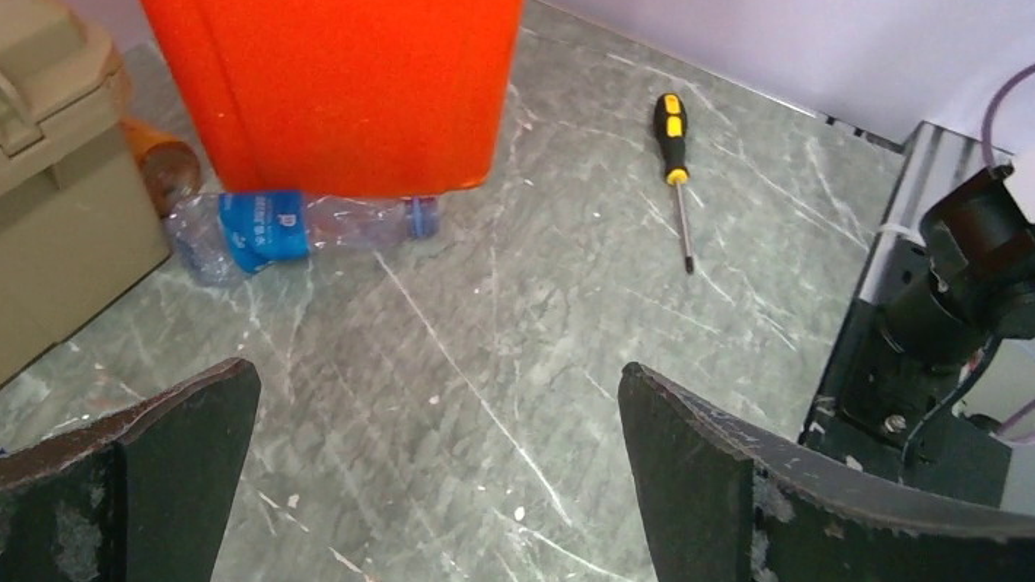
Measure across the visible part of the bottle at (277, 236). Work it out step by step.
Actual size ≈ 20.0 cm
Edge pixels: (171, 241), (438, 230)
Apparent size = √((438 − 171)² + (241 − 230)²) = 267 px
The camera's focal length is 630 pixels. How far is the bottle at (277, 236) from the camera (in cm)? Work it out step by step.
Distance = focal length × actual size / apparent size = 630 × 20.0 / 267 = 47.2 cm
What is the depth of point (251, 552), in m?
0.375
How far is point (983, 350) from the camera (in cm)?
43.0
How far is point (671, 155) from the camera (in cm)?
56.8
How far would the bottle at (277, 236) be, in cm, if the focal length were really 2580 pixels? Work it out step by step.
Distance = focal length × actual size / apparent size = 2580 × 20.0 / 267 = 193.3 cm
